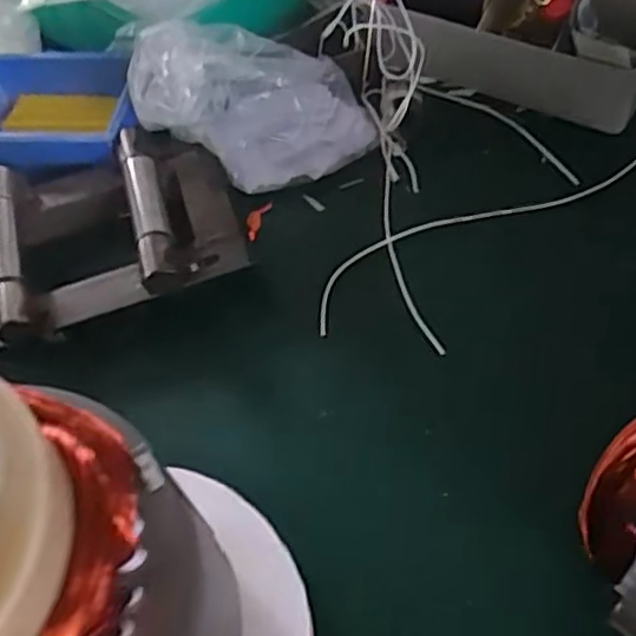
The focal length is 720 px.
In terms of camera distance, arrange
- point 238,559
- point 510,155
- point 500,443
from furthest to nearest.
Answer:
point 510,155 > point 500,443 > point 238,559

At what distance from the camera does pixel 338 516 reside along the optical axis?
40.0 centimetres

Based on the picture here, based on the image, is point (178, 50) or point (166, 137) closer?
point (178, 50)

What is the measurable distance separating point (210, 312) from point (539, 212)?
234 mm

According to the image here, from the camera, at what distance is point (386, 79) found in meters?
0.553

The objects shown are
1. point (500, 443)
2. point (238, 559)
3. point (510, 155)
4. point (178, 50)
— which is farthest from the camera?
point (510, 155)

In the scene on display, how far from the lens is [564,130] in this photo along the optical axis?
51.1 centimetres

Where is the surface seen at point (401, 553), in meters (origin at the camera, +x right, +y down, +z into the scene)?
(0.046, 0.129, 0.391)

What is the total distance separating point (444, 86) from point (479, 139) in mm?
64

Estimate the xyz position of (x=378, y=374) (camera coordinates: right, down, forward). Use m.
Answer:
(0.038, 0.035, 0.447)

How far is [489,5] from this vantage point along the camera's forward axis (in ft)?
1.668

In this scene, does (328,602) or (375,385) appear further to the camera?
(375,385)

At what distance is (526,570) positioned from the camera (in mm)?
372

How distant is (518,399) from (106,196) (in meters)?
0.318

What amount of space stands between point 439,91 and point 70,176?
0.286m

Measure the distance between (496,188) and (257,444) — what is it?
242 millimetres

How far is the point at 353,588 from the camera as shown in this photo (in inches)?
15.31

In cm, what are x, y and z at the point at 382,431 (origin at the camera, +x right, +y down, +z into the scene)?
(3.9, 6.7, 42.3)

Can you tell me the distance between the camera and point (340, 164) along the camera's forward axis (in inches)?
20.83

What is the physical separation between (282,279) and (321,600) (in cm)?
20.8

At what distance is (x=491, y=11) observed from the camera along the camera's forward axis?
50.9cm

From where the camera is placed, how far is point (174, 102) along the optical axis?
447mm

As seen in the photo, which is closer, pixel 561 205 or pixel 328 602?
pixel 328 602
